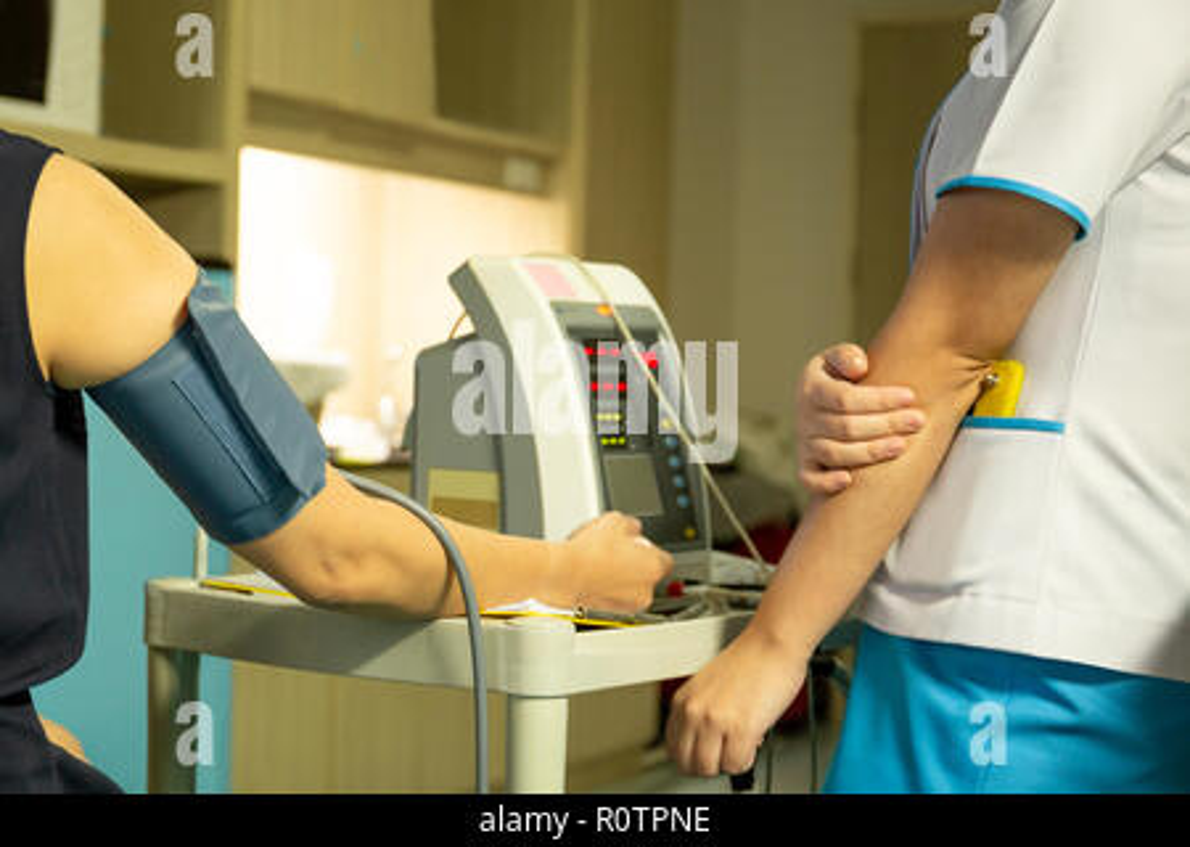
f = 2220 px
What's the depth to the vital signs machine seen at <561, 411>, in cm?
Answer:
Around 200.3 cm.
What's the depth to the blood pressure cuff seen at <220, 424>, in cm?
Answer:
Around 151.3 cm.
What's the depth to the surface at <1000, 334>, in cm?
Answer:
Around 162.4 cm.
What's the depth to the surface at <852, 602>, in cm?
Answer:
Around 170.3 cm.
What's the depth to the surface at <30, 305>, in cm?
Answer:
Around 141.9 cm.
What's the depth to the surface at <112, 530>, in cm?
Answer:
Around 263.3 cm.
